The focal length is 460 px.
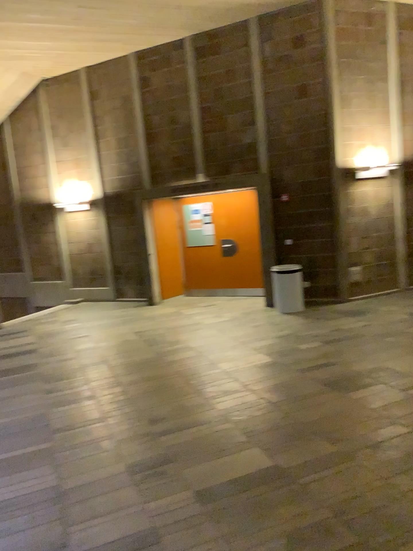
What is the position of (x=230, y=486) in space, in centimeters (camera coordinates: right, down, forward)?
(15, 134, 283)

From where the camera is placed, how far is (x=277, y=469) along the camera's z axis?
2955 mm

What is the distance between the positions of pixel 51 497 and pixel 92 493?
0.85ft

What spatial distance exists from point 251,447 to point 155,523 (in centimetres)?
93

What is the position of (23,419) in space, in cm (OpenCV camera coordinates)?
(-162, 134, 407)

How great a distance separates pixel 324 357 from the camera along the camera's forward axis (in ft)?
16.1

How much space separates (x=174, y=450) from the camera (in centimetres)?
332

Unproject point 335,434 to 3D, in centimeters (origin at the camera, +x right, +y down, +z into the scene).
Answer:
(94, 120, 331)

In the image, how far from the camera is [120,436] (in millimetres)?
3600

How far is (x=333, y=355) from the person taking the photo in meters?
4.95

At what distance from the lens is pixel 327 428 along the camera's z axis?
135 inches

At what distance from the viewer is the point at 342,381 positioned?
168 inches

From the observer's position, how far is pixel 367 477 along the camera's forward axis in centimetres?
277

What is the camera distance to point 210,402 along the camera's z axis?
4.09m
